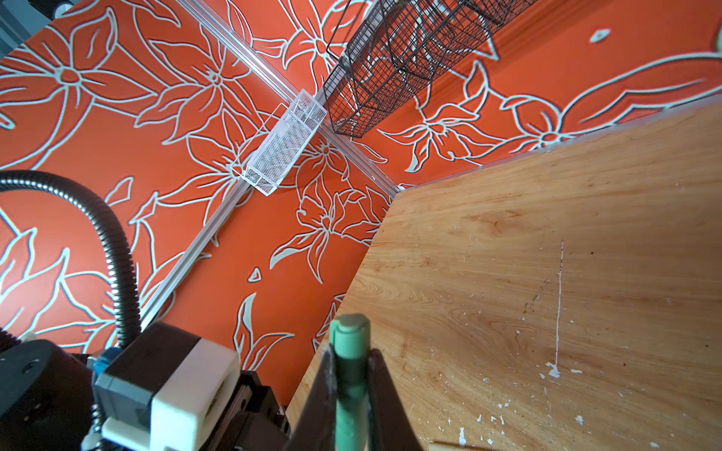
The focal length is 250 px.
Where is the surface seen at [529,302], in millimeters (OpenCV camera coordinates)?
(249, 111, 357)

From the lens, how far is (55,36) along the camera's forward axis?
1.881 ft

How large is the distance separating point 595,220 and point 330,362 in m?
0.44

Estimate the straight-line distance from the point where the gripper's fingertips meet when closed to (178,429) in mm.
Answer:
77

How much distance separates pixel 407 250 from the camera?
66.2 cm

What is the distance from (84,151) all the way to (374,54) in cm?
68.8

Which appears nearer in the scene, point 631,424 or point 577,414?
point 631,424

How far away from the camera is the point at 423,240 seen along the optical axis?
2.075 ft

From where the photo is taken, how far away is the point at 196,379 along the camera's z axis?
0.363ft

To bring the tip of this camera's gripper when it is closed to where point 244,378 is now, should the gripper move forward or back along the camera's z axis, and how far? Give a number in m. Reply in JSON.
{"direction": "forward", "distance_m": 0.097}

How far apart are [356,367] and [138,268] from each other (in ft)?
2.41

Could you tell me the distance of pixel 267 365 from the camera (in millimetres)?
715

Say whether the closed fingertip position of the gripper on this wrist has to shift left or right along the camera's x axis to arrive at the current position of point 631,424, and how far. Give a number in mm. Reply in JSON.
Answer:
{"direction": "right", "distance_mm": 256}

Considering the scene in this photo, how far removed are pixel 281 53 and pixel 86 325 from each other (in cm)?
76.7

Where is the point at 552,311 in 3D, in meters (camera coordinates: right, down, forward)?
(0.260, 0.113, 0.328)

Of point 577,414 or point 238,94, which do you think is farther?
point 238,94

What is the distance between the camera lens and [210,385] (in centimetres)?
11.0

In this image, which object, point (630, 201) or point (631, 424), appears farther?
point (630, 201)

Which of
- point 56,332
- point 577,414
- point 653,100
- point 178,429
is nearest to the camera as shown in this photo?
point 178,429

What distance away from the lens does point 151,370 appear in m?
0.11

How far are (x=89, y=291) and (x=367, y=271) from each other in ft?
2.17

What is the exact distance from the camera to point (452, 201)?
0.63m

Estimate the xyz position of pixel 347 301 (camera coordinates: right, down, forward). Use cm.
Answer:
(-1.6, 23.3, 75.5)

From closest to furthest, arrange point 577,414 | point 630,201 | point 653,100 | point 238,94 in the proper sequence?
point 577,414 → point 630,201 → point 653,100 → point 238,94

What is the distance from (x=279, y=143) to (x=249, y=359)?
21.94 inches

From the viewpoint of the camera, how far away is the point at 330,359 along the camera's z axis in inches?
3.35

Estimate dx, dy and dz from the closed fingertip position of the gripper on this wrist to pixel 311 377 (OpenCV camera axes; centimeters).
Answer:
(-10.9, 35.0, 58.3)
